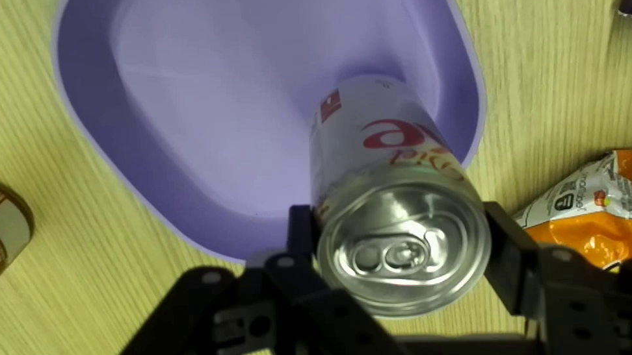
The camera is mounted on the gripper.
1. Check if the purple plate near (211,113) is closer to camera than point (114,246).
yep
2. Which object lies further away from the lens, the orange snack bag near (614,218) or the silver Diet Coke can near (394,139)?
The orange snack bag is farther.
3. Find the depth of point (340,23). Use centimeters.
Looks like 23.2 cm.
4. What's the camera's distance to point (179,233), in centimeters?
I'd say 26.8 cm.
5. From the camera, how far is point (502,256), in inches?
About 5.6 in from the camera.
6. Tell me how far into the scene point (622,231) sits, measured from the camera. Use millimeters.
I'd estimate 231 mm.
